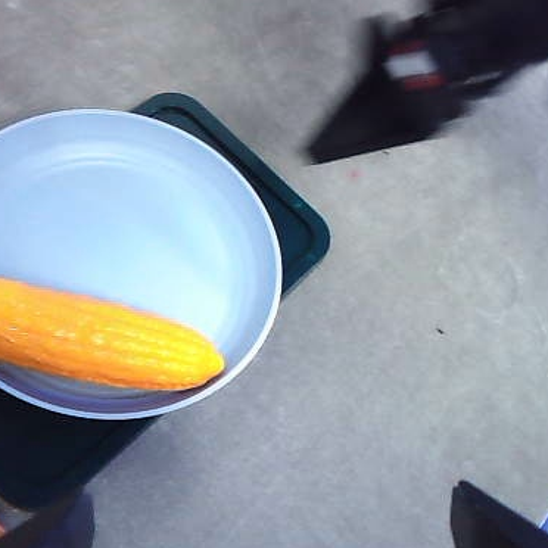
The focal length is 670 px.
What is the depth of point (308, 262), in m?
0.461
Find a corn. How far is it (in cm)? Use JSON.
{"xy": [46, 330], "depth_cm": 34.6}
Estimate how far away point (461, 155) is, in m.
0.547
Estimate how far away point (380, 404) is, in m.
0.439
